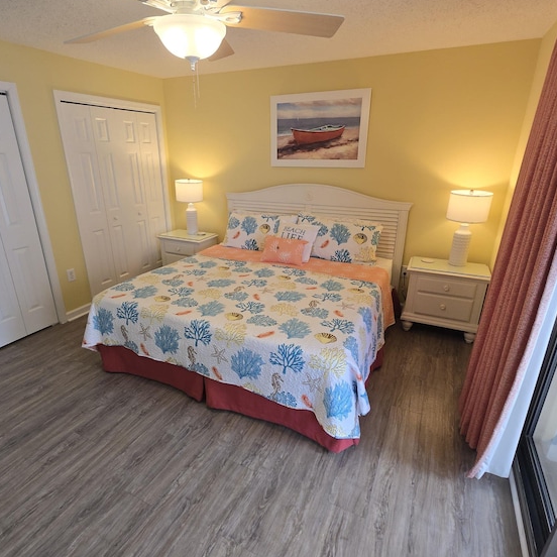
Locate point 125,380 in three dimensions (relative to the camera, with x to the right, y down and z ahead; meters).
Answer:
(-1.11, 0.75, 2.45)

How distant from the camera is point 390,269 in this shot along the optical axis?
3.14 m

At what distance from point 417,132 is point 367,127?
1.42 feet

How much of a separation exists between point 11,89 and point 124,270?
6.22ft

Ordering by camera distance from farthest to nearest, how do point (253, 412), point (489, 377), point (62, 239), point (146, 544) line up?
point (62, 239), point (253, 412), point (489, 377), point (146, 544)

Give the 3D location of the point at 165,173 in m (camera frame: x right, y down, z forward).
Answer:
(-1.38, -1.29, 4.18)

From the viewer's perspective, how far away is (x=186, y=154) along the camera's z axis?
409cm

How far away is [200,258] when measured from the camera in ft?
10.6

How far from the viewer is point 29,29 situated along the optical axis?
2.33 m

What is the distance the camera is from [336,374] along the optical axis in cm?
175

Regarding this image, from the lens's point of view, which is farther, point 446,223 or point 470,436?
point 446,223

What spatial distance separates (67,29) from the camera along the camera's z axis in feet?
7.67

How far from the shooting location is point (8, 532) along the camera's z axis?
4.75 ft

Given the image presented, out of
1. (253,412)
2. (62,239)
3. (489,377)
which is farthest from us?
(62,239)

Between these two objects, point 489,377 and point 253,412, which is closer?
point 489,377

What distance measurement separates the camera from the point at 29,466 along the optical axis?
1758 mm

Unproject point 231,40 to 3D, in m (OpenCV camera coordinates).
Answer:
(-0.35, -1.78, 2.59)

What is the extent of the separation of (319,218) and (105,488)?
2.64 m

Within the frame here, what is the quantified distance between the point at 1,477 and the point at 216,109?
3615 millimetres

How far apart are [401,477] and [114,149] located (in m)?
3.72

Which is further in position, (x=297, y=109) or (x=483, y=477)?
(x=297, y=109)

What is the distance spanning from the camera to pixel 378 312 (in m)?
2.52

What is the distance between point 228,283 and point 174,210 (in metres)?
2.19
